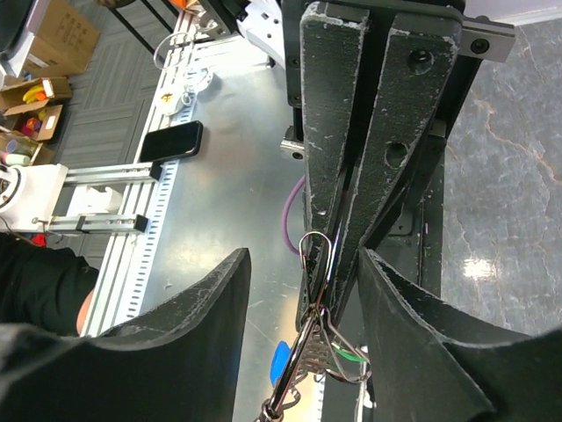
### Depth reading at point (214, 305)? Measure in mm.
~92 millimetres

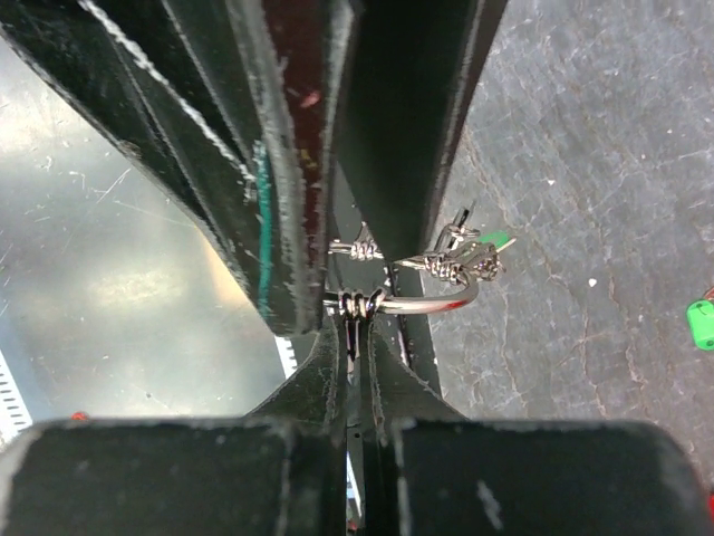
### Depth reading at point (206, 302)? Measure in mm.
~494 millimetres

